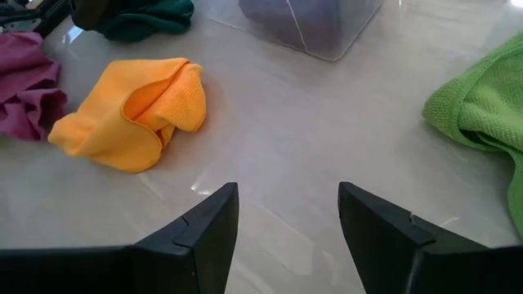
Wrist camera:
TCP aim correction toward the yellow towel at (144, 101): left by 5.3 inches and up by 0.2 inches
left-right and up-down from the gripper axis to the lime towel at (472, 109): right by 5.3 inches and up by 0.6 inches
the purple towel at (33, 100) sideways correction: left by 12.4 inches
